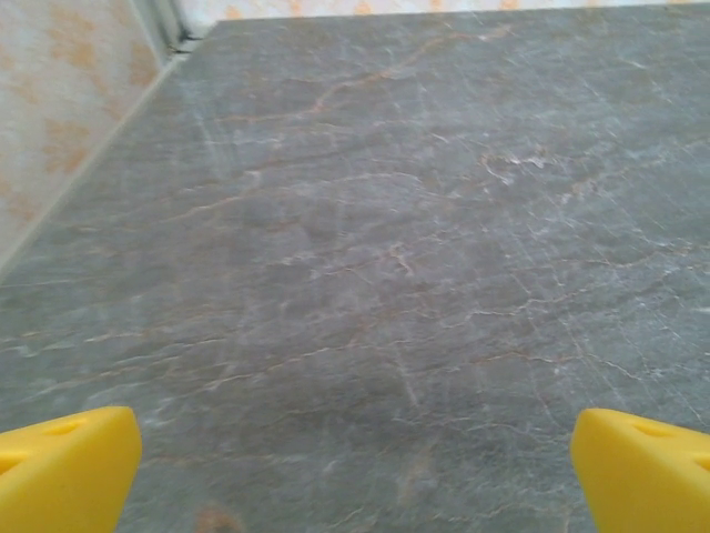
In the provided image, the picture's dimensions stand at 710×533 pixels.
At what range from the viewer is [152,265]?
24.2cm

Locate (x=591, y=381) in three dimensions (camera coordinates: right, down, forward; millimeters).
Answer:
(98, 46, 175)

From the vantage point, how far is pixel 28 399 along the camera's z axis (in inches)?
7.82

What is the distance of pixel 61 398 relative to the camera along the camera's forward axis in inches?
7.76

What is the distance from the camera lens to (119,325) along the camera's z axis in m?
0.22

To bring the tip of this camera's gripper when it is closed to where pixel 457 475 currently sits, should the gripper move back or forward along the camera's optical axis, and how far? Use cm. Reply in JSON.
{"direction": "forward", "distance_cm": 6.5}

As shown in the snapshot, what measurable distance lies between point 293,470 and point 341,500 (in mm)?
22

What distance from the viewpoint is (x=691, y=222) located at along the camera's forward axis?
21.9cm

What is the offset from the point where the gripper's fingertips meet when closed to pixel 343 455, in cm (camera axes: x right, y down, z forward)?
(-0.4, 3.8, 7.4)

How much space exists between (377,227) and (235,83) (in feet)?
0.69

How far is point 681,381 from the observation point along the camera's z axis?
0.561 ft

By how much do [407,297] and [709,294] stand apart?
0.13m

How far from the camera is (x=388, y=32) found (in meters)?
0.39

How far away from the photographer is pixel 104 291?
0.769 feet

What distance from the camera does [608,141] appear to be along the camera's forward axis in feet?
0.87

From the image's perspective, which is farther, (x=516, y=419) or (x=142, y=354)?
(x=142, y=354)

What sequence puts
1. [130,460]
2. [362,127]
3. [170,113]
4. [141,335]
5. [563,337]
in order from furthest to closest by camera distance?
[170,113]
[362,127]
[141,335]
[563,337]
[130,460]

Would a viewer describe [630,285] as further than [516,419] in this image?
Yes

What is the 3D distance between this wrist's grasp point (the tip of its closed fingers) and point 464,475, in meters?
0.09

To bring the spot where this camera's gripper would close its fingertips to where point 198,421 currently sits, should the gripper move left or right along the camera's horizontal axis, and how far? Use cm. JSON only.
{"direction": "left", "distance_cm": 6.5}

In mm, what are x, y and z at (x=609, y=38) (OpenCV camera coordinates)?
(206, -181, 342)

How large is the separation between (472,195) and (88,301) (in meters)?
0.22

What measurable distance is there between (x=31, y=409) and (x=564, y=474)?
224mm

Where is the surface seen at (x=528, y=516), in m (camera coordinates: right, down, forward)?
(0.062, 0.086, 0.149)

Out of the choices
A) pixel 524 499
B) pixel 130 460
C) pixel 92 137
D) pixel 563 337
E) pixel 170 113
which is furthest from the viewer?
pixel 92 137

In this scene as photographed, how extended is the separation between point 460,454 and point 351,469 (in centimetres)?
4.2

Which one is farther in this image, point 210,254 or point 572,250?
point 210,254
